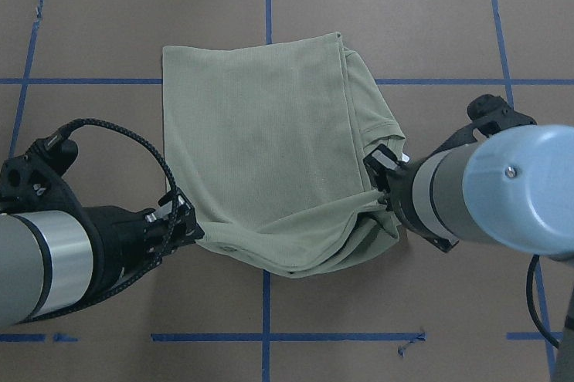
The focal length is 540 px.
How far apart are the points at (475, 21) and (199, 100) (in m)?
0.495
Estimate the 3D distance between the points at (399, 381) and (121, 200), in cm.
47.7
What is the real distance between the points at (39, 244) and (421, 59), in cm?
72.0
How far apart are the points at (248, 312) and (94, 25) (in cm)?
55.2
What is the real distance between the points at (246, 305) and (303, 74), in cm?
37.7
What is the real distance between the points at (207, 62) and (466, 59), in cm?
43.7
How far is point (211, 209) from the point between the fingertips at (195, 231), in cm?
21.9
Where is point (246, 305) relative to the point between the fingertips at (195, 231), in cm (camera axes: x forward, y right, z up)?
18.6, 4.2, -13.5
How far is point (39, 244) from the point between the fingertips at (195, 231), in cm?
23.7
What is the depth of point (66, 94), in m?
0.889
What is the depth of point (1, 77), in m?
0.896
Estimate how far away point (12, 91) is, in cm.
89.0
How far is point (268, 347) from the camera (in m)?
0.752
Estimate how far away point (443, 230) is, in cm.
41.9
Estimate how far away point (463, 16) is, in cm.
94.5
